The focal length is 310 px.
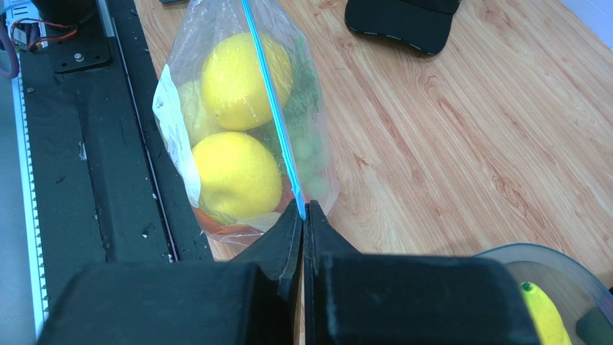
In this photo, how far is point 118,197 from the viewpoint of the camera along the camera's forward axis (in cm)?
34.2

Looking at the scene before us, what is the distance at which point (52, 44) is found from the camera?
41.1cm

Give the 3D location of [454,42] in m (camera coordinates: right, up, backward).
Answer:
(0.243, 0.206, -0.490)

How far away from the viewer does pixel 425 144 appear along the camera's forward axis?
1.342 feet

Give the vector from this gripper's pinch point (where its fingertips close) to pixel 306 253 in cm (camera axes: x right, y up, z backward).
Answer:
(0.2, -0.6, 6.2)

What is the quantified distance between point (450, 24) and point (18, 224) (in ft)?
2.089

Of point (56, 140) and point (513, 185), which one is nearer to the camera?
point (56, 140)

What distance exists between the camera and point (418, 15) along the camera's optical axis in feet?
1.507

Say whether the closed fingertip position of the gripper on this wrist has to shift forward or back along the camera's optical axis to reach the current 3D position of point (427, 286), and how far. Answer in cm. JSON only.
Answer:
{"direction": "back", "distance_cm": 11.7}

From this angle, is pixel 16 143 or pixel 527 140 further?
pixel 527 140

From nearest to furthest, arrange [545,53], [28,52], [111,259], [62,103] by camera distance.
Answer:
[111,259] → [62,103] → [28,52] → [545,53]

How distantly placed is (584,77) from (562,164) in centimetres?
18.0

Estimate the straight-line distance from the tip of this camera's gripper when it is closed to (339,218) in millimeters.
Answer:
217

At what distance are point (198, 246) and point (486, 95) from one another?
0.446 metres

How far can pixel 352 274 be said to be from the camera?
33 mm

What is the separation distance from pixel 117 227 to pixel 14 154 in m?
0.157

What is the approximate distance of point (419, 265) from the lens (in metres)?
0.034

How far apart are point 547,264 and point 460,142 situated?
7.32 inches

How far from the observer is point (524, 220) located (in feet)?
1.236

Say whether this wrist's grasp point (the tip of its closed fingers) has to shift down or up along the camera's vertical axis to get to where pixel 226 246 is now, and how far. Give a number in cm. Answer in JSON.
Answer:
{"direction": "down", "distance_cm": 6.4}

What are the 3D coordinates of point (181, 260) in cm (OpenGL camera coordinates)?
(-12.8, -9.5, -32.7)

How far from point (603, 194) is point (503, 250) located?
0.832 feet

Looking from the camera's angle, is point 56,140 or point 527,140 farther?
point 527,140

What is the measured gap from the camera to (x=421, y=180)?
38.7 centimetres

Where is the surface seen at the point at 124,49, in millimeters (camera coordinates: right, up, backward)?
(-251, 172, -431)

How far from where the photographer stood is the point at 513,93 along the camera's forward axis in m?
0.459

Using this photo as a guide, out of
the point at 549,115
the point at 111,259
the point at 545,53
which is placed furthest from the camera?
the point at 545,53
